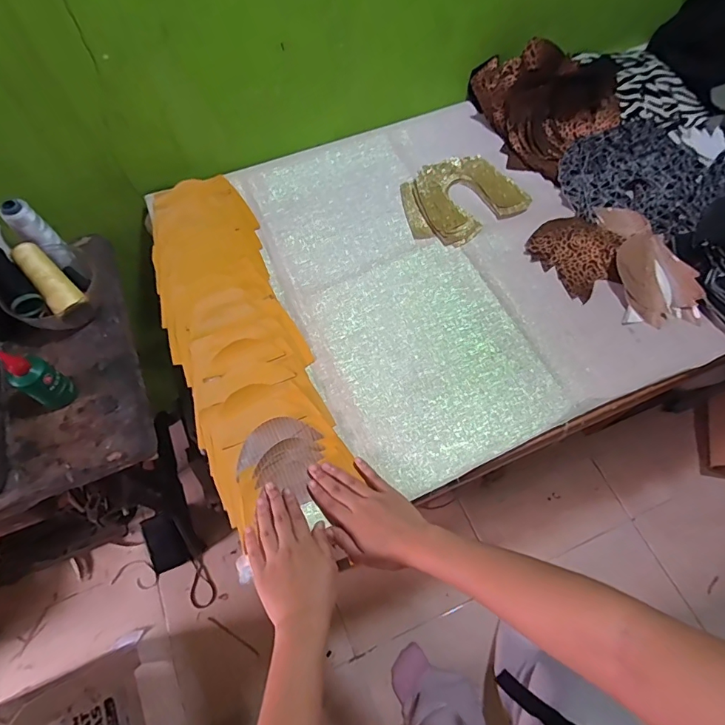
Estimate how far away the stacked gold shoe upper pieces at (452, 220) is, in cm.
72.4
